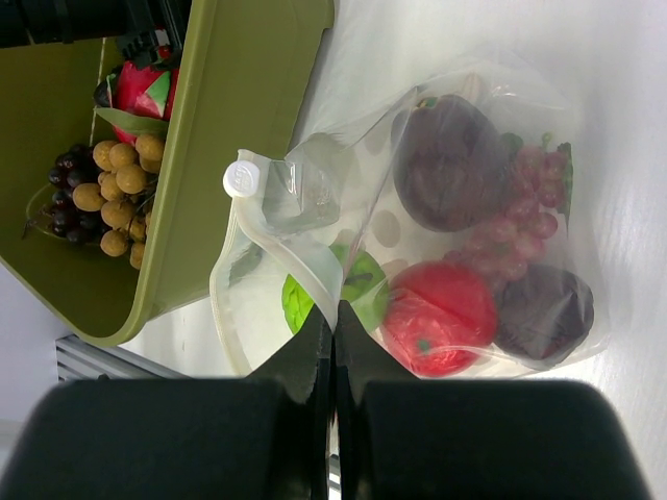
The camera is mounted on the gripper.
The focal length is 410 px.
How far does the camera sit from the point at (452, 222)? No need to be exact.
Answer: The depth is 28 cm.
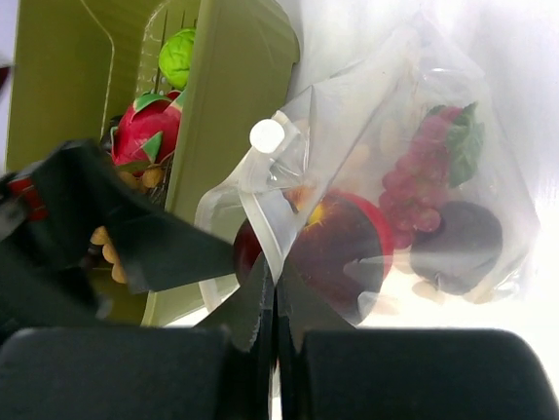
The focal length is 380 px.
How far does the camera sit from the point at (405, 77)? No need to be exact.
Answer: The depth is 33 cm.
